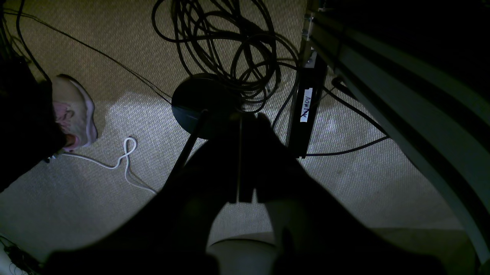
the white shoe located at [76, 111] - width: 0.153m
spatial distance the white shoe located at [76, 111] to the black labelled box located at [306, 111]: 0.882m
the white shoe located at [76, 111] overall length: 0.295m
the black labelled box located at [306, 111] depth estimate: 0.757m
